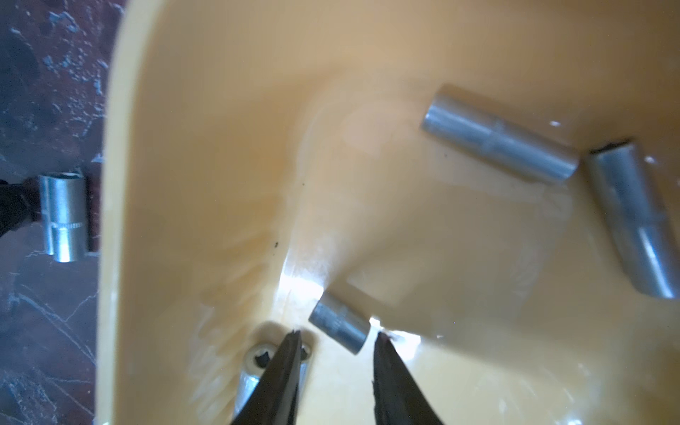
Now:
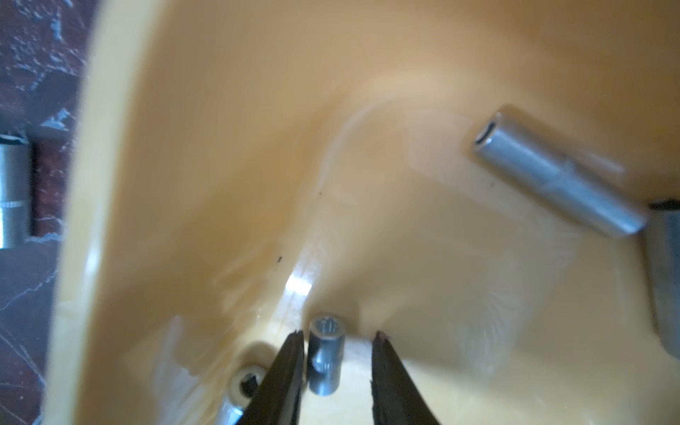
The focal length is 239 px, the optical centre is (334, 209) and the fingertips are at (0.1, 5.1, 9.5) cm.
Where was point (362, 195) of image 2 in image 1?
[338, 181]
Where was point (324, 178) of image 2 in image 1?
[302, 170]
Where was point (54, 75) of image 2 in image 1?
[98, 122]
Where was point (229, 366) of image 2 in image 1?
[244, 345]
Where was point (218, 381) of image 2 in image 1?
[235, 358]
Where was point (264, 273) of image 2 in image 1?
[263, 258]
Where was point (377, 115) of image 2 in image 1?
[340, 112]
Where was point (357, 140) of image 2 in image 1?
[327, 135]
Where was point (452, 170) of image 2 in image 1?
[412, 148]
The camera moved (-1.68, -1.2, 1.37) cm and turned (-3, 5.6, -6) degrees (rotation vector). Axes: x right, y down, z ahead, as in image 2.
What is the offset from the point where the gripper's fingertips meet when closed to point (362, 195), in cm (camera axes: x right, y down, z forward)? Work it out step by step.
Same point in image 1: (338, 181)
Lens distortion: small
Corrected for the turn = (338, 181) rotated by (3, -5.6, 6) degrees = (318, 167)
Disparity in x = 318 - 362 = -44 px
Pixels from centre = 318 - 334 = -16 px
Depth = (focal length * move right - pixels from centre * move ahead) / disparity = (239 * (-1.68) - (-16) * 1.37) / (-44) = (-401.52 - (-21.92)) / (-44) = -379.6 / (-44) = 8.6 cm
Right of the camera = (x - centre x) * depth / focal length = (362 - 334) * 8.6 / 239 = 1.0 cm
Down from the camera = (y - centre y) * depth / focal length = (195 - 209) * 8.6 / 239 = -0.5 cm
Offset = (right, down, depth) - fingertips = (1.0, -0.5, 8.6) - (0.1, 5.1, 9.5) = (0.9, -5.6, -0.9) cm
Between the fingers? no
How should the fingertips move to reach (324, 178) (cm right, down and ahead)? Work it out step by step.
Same point in image 1: (302, 170)
Lens distortion: small
Corrected for the turn = (302, 170) rotated by (3, -5.6, 6) degrees = (282, 152)
Disparity in x = 282 - 324 = -42 px
Pixels from centre = 282 - 334 = -52 px
Depth = (focal length * move right - pixels from centre * move ahead) / disparity = (239 * (-1.68) - (-52) * 1.37) / (-42) = (-401.52 - (-71.24)) / (-42) = -330.28 / (-42) = 7.9 cm
Right of the camera = (x - centre x) * depth / focal length = (324 - 334) * 7.9 / 239 = -0.3 cm
Down from the camera = (y - centre y) * depth / focal length = (178 - 209) * 7.9 / 239 = -1.0 cm
Offset = (right, down, depth) - fingertips = (-0.3, -1.0, 7.9) - (0.1, 5.1, 9.5) = (-0.4, -6.1, -1.6) cm
Between the fingers? no
